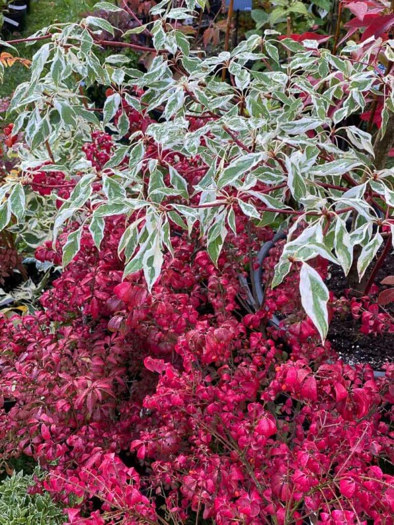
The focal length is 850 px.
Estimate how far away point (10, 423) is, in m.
1.38
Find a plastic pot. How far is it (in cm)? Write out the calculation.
Location: (260, 286)
Edge pixels: (257, 254), (375, 377)
Size in the image = √((375 − 257)² + (377 − 254)²) = 170 px
Actual size ≈ 34.0 cm
Distance = focal length × actual size / size in the image = 850 × 34.0 / 170 = 170.0 cm
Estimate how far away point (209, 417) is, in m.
1.31
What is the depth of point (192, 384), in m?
1.27
